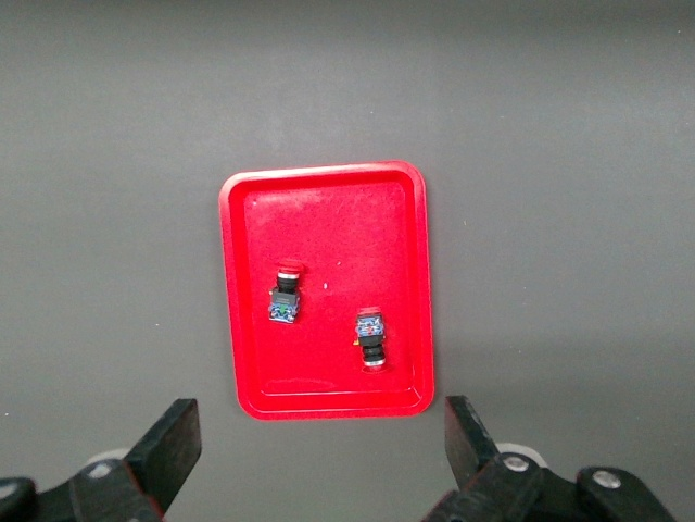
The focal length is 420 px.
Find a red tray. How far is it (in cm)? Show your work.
Pixel: (351, 222)
Endpoints: (320, 167), (339, 417)
Apparent span = sqrt((339 - 320)^2 + (417 - 167)^2) = 251 px
Real span ≈ 33.3 cm
Depth = focal length * real span / apparent span = 420 * 33.3 / 251 = 55.7 cm
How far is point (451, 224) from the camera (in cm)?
55.6
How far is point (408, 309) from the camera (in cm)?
56.9
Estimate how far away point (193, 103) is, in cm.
56.1
